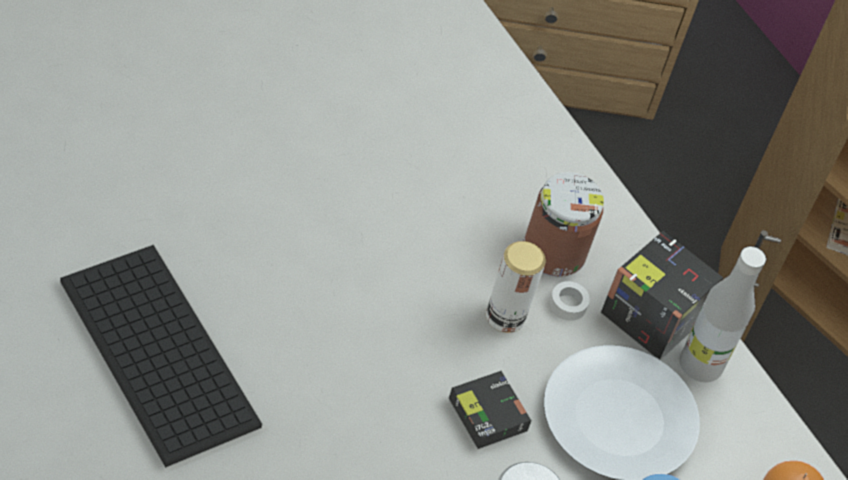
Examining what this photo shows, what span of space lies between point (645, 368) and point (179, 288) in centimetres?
60.7

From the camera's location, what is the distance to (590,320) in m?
2.439

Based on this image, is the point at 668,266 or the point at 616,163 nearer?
the point at 668,266

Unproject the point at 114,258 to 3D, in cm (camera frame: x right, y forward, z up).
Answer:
(-39.6, 236.3, -2.4)

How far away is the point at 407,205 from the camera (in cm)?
251.0

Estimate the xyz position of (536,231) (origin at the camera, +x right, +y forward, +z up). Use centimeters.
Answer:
(14.8, 242.8, 1.1)

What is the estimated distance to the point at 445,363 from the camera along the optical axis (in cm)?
236.0

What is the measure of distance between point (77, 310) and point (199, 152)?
1.029ft

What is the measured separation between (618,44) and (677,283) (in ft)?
4.509

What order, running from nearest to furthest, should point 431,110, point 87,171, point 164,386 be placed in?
1. point 164,386
2. point 87,171
3. point 431,110

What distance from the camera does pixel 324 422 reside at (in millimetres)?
2277

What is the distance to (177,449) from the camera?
7.228 ft

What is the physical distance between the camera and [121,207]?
7.979 ft

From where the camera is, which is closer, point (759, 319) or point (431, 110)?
point (431, 110)

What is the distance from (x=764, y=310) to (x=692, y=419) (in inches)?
50.57

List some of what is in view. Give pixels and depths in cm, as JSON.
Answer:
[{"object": "can", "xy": [515, 286], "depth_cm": 232.2}, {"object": "box", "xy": [489, 409], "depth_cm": 229.5}]

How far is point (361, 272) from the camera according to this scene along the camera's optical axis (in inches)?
95.60

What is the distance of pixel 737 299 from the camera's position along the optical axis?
89.81 inches
